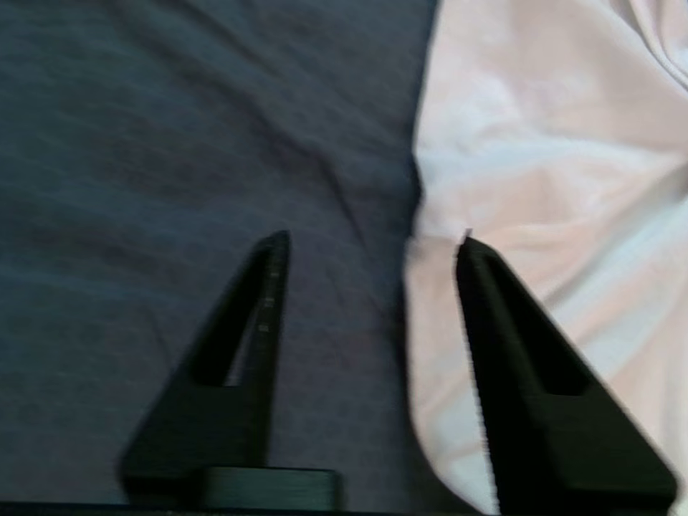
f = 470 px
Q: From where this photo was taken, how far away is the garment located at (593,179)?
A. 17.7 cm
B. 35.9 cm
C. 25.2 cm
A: A
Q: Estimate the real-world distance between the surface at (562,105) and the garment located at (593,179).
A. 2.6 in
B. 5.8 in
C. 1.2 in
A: C
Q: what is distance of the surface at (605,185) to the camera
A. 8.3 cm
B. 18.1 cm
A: B
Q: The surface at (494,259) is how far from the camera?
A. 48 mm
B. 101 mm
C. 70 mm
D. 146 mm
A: B
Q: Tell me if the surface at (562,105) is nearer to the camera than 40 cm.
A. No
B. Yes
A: B
